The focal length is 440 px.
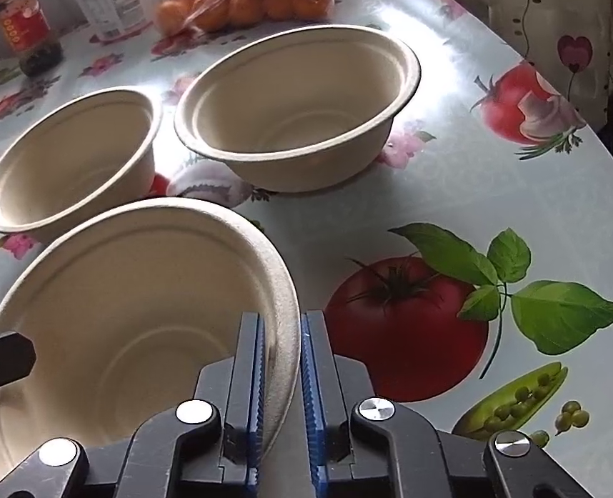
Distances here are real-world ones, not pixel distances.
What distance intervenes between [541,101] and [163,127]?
26.3 cm

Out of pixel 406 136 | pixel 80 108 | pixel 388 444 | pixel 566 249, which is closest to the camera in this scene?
pixel 388 444

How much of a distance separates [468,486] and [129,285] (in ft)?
0.503

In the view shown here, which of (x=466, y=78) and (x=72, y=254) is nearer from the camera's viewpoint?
(x=72, y=254)

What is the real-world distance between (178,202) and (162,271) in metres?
0.031

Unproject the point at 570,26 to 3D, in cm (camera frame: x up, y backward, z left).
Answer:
(23.2, -37.0, -29.4)

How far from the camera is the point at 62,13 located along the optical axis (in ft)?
1.969

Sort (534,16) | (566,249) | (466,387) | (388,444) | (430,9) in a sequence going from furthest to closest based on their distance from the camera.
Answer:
1. (534,16)
2. (430,9)
3. (566,249)
4. (466,387)
5. (388,444)

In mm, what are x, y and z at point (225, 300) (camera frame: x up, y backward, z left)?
(-20, -166, 31)

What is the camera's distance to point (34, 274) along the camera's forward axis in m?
0.161

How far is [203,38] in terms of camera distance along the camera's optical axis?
16.05 inches

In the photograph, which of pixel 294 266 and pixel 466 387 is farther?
pixel 294 266

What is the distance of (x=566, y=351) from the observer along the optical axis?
0.503ft

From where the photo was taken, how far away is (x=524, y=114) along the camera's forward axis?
23.7 cm

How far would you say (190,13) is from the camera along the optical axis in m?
0.404

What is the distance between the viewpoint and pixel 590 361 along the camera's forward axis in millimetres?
148

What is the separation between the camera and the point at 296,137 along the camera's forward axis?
10.27 inches

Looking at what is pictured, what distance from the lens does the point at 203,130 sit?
0.227 meters

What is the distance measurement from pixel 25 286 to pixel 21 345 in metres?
0.031

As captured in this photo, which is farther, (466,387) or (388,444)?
(466,387)

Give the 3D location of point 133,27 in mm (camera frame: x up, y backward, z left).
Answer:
(277, -470, 216)

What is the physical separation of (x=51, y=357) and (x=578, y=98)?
20.76 inches
